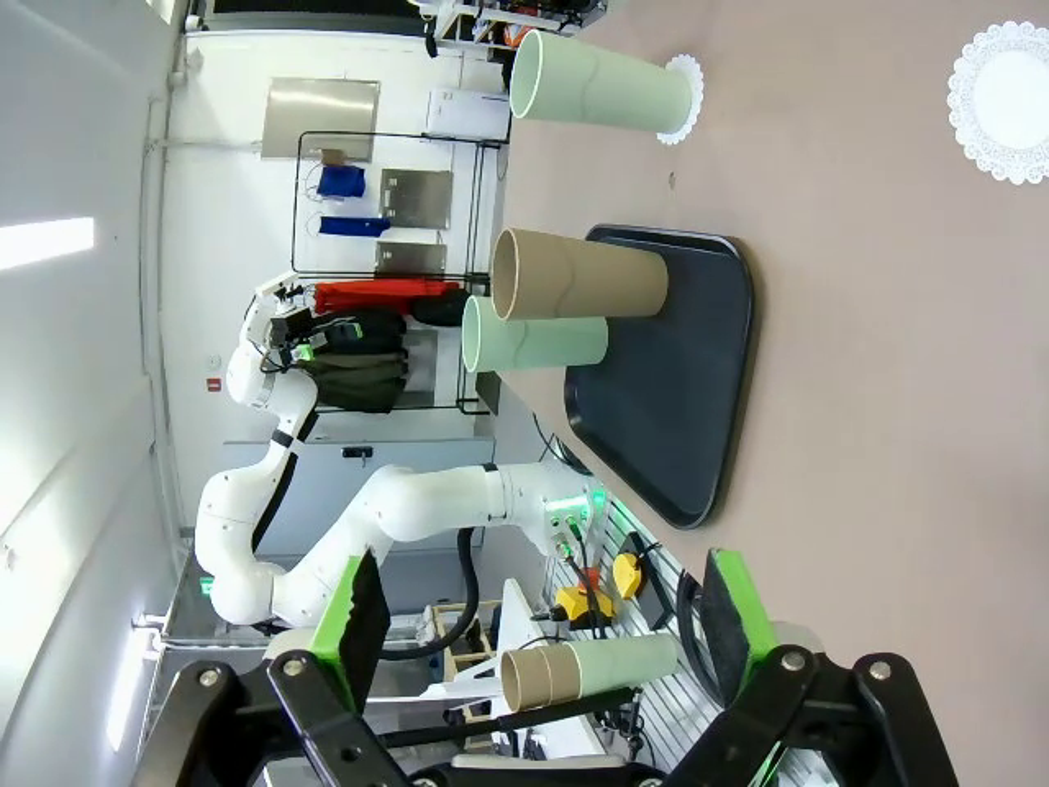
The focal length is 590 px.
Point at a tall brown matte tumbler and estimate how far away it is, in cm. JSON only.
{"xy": [548, 277], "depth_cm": 50.7}
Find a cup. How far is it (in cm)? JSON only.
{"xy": [497, 345], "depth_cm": 63.2}
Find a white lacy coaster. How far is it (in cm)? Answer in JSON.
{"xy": [985, 72], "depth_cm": 21.7}
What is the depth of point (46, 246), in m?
2.118
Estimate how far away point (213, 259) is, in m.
3.783
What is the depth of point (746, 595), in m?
0.115
